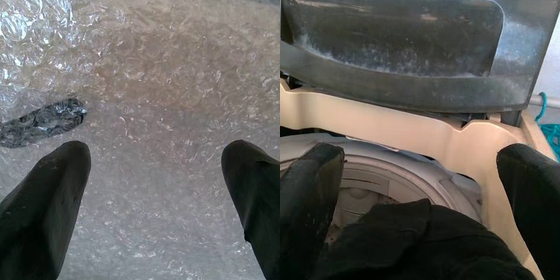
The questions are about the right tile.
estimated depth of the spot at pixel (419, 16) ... 30 centimetres
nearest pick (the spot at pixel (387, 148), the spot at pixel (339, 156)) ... the spot at pixel (339, 156)
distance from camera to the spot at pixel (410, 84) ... 33 centimetres
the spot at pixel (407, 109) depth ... 34 centimetres
